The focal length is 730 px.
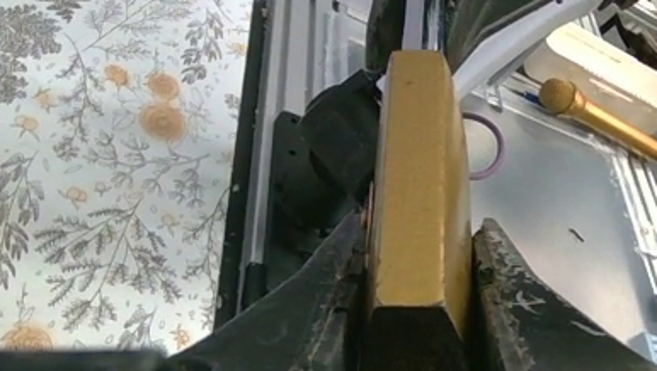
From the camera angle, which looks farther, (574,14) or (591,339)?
(574,14)

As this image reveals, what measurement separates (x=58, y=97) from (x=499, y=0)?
0.48 meters

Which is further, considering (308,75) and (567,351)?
(308,75)

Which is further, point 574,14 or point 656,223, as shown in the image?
point 656,223

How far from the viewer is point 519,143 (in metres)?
0.89

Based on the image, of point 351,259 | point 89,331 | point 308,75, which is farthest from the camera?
point 308,75

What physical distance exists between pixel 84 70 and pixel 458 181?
1.870 ft

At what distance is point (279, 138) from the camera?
665 millimetres

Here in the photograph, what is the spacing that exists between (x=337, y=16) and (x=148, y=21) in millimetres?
235

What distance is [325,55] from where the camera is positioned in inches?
31.32

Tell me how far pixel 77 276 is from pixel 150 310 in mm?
54

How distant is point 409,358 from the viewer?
96 mm

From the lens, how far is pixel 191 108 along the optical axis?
2.175ft

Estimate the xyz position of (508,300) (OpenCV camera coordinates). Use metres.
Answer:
(0.024, 0.015, 0.098)

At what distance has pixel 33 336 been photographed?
1.607ft

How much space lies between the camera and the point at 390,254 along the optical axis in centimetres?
9.5

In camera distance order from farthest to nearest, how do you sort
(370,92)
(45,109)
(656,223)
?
(656,223)
(45,109)
(370,92)

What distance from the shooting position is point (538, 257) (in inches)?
30.64

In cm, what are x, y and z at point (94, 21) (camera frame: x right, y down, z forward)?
(-20.2, -14.5, 66.7)

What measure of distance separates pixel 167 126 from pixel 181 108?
0.088ft

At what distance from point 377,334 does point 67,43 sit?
0.60 m

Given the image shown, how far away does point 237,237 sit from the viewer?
2.002 ft

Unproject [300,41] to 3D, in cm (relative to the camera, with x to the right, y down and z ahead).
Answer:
(-2.8, -15.5, 78.9)
